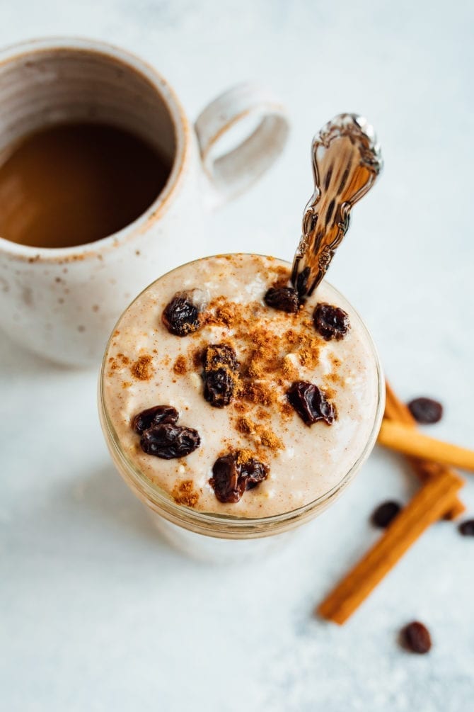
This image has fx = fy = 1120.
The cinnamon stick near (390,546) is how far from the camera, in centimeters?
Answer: about 38.5 cm
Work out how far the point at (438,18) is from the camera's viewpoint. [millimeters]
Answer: about 458 mm
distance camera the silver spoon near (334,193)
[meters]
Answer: about 0.284 m
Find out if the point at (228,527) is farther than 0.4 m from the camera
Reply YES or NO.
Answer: NO
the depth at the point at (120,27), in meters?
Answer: about 0.449 m
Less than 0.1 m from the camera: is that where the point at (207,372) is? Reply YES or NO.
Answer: NO
